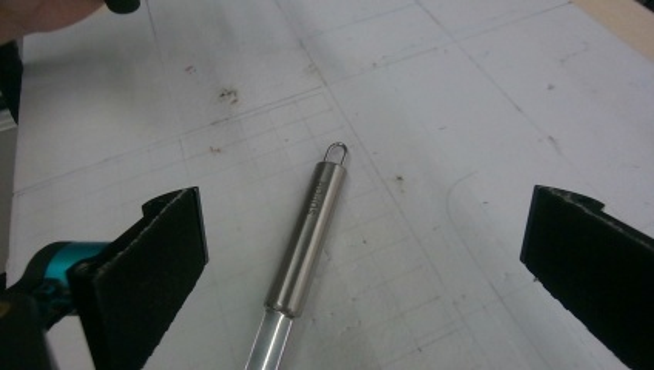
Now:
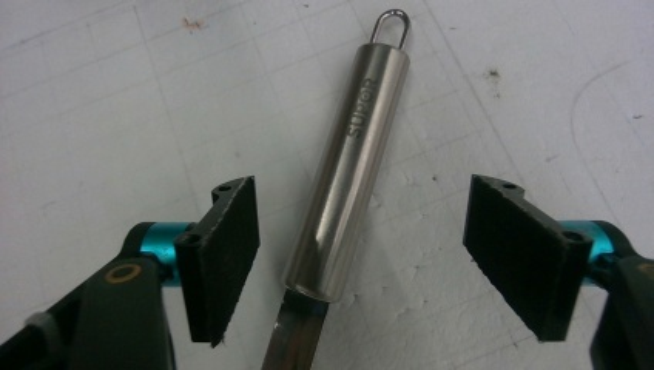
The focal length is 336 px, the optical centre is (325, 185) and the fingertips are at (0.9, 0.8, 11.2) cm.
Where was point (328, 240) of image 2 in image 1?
[295, 275]
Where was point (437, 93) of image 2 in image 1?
[365, 190]
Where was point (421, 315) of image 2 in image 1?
[357, 331]
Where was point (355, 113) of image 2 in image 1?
[313, 200]
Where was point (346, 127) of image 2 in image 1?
[307, 209]
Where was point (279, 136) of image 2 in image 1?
[266, 216]
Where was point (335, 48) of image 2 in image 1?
[303, 164]
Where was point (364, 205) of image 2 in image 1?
[318, 256]
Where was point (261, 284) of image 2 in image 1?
[250, 313]
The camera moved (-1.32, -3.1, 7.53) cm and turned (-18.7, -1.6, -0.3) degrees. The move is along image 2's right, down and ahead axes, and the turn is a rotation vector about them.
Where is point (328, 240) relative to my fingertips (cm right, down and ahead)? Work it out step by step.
In image 1: (295, 275)
Lens distortion: small
Without the rotation = (295, 275) rotated by (18.7, 1.6, 0.3) degrees = (305, 163)
Parallax in y = 163 − 240 = -77 px
Pixels from centre = 163 − 185 = -22 px
Depth = (focal length × move down − pixels from centre × move ahead) ÷ parallax = (336 × (-3.1) − (-22) × 7.53) ÷ (-77) = (-1041.6 − (-165.66)) ÷ (-77) = -875.94 ÷ (-77) = 11.4 cm
Right of the camera = (x − centre x) × depth ÷ focal length = (328 − 325) × 11.4 ÷ 336 = 0.1 cm
Down from the camera = (y − centre y) × depth ÷ focal length = (240 − 185) × 11.4 ÷ 336 = 1.9 cm
Offset = (right, down, depth) − fingertips = (0.1, 1.9, 11.4) − (0.9, 0.8, 11.2) = (-0.8, 1.1, 0.2) cm
Is that point where the fingertips would close? maybe
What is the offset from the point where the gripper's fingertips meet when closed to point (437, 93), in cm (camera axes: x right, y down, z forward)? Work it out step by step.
In image 1: (365, 190)
Lens distortion: small
Without the rotation = (365, 190) rotated by (18.7, 1.6, 0.3) degrees = (377, 77)
Parallax in x = 377 − 437 = -60 px
Pixels from centre = 377 − 325 = 52 px
Depth = (focal length × move right − pixels from centre × move ahead) ÷ parallax = (336 × (-1.32) − 52 × 7.53) ÷ (-60) = (-443.52 − 391.56) ÷ (-60) = -835.08 ÷ (-60) = 13.9 cm
Right of the camera = (x − centre x) × depth ÷ focal length = (437 − 325) × 13.9 ÷ 336 = 4.6 cm
Down from the camera = (y − centre y) × depth ÷ focal length = (93 − 185) × 13.9 ÷ 336 = -3.8 cm
Offset = (right, down, depth) − fingertips = (4.6, -3.8, 13.9) − (0.9, 0.8, 11.2) = (3.7, -4.6, 2.7) cm
Is that point where the fingertips would close? no
